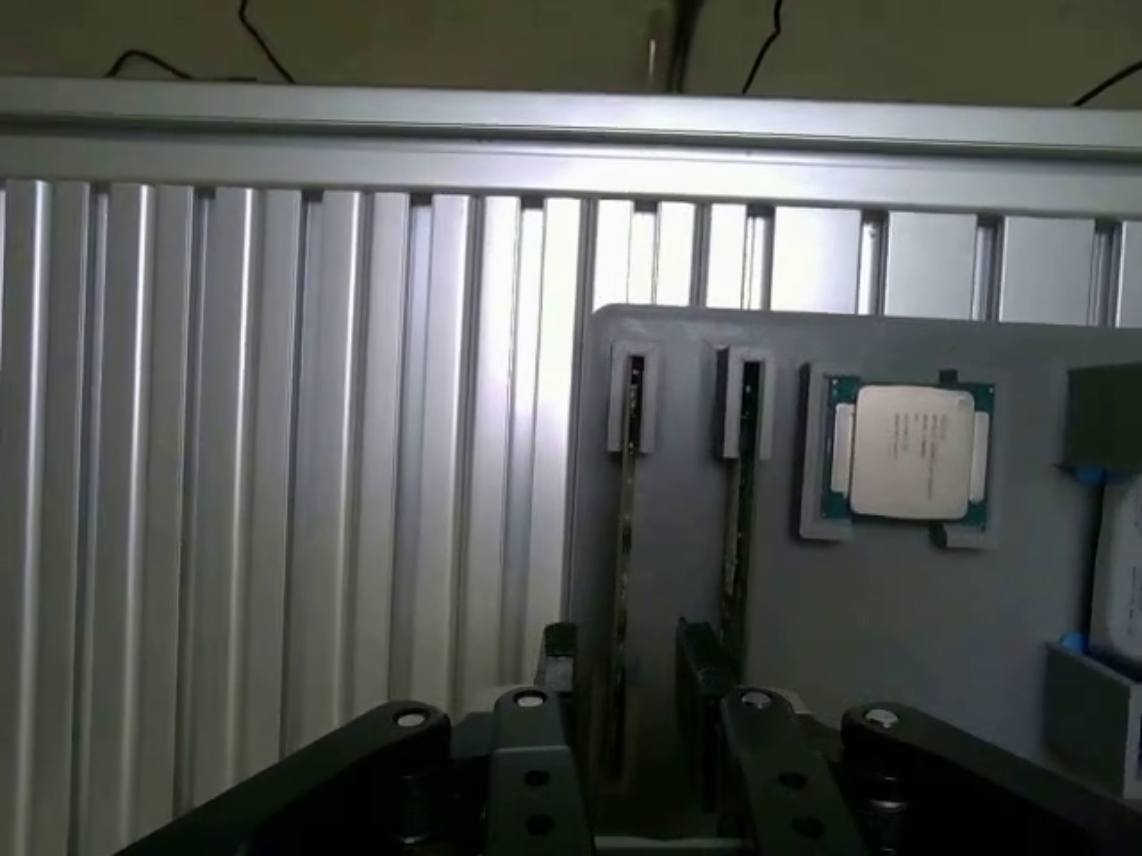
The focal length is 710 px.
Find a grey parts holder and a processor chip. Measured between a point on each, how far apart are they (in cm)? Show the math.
Grey parts holder: at (882, 614), depth: about 23.7 cm
Processor chip: at (914, 432), depth: about 22.2 cm
Gap across the image: about 6.2 cm
Depth gap = 23.7 - 22.2 = 1.5 cm
Total distance = sqrt(gap across the image^2 + depth gap^2) = sqrt(6.2^2 + 1.5^2) = 6.4 cm
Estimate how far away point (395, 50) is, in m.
1.106
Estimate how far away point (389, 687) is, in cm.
25.3
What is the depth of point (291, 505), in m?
0.255
